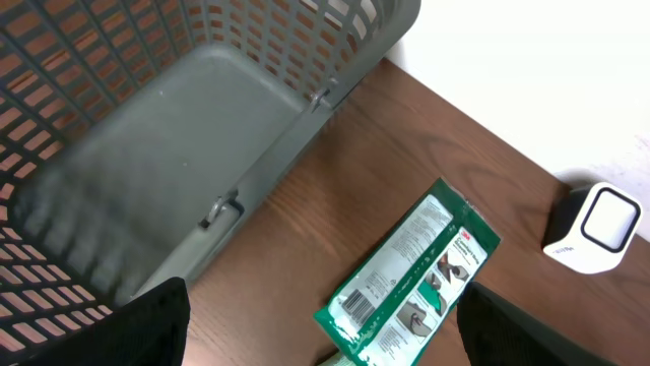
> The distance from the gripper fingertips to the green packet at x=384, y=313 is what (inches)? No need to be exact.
About 14 inches straight-line.
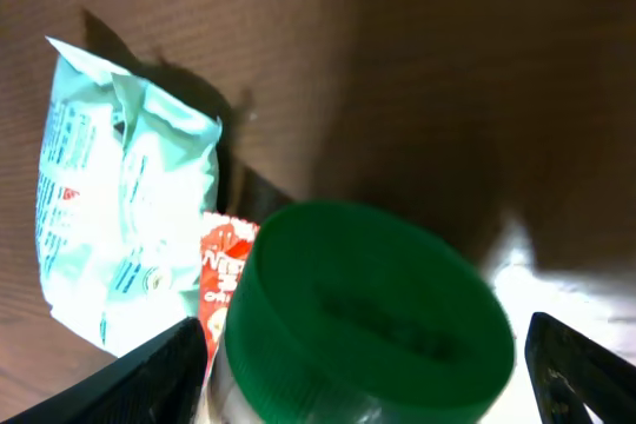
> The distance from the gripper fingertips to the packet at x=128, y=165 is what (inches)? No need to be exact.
About 4 inches straight-line.
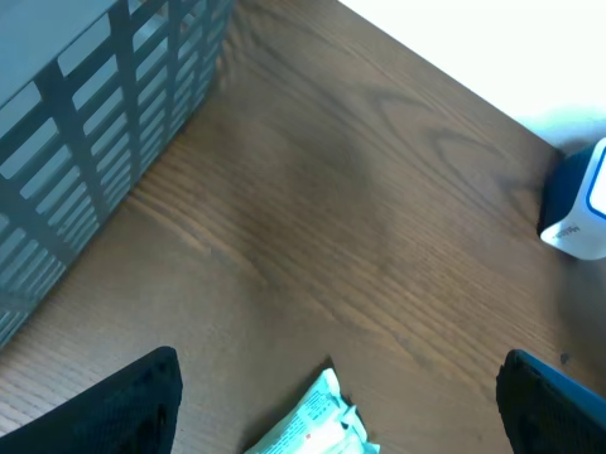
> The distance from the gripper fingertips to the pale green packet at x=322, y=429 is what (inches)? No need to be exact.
About 11 inches straight-line.
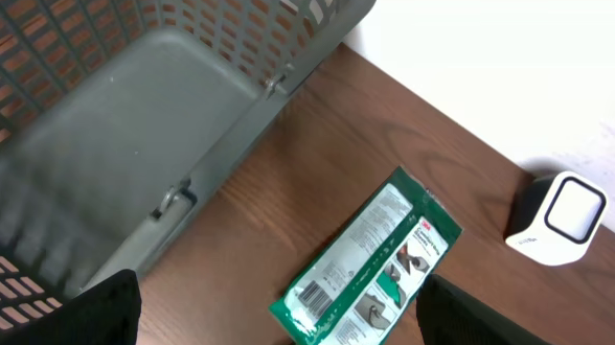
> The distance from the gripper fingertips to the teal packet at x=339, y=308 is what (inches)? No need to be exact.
About 14 inches straight-line.
